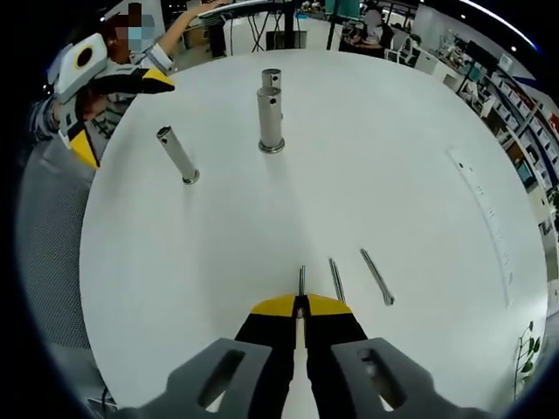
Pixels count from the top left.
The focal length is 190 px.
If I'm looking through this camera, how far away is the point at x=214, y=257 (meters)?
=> Approximately 0.131 meters
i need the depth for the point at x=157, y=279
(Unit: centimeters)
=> Approximately 11.8 centimeters
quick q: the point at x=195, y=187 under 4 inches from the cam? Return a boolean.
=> False
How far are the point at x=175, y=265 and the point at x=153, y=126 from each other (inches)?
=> Approximately 9.0 inches
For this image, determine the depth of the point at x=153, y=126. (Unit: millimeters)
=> Approximately 204 millimeters
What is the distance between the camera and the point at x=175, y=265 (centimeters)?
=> Approximately 12.5 centimeters
